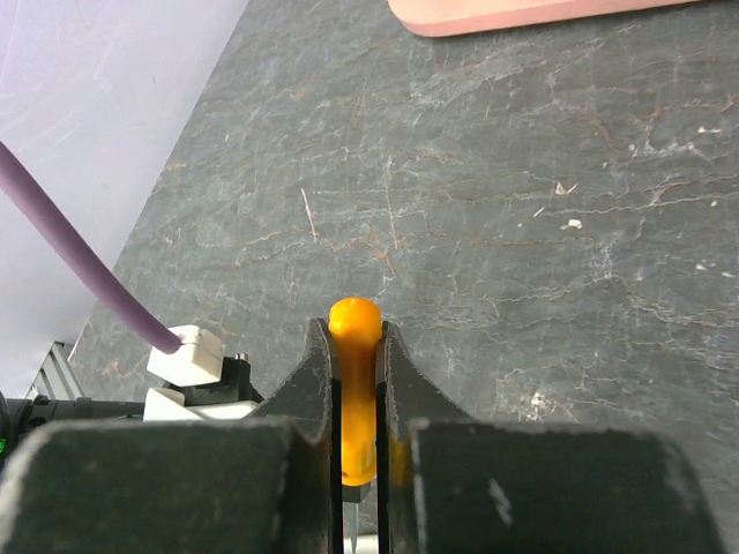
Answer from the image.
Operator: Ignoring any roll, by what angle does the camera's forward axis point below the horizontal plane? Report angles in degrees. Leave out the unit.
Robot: 47
